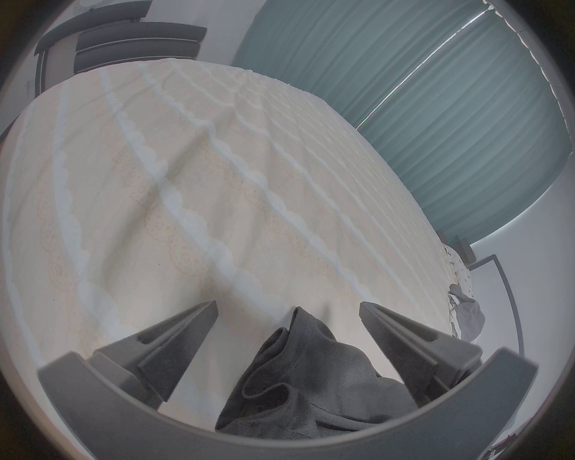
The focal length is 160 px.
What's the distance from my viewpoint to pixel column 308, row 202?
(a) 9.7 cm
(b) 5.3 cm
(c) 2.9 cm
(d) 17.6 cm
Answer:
d
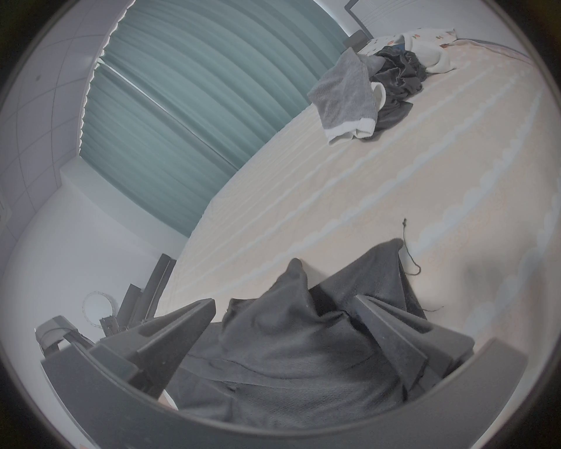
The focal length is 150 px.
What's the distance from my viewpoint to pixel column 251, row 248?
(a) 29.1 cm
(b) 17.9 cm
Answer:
a
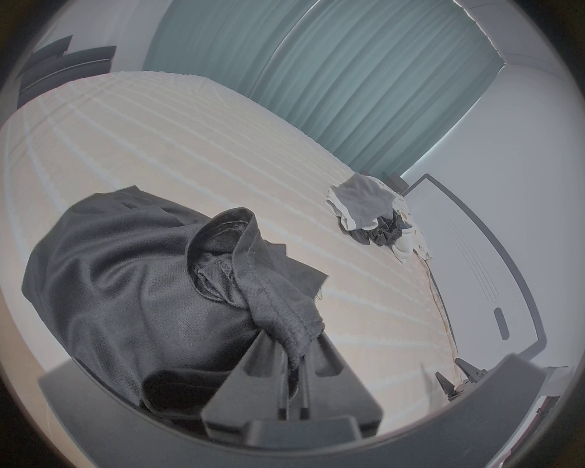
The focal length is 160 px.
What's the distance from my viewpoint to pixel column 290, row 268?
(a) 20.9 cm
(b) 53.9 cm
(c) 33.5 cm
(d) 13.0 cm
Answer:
a
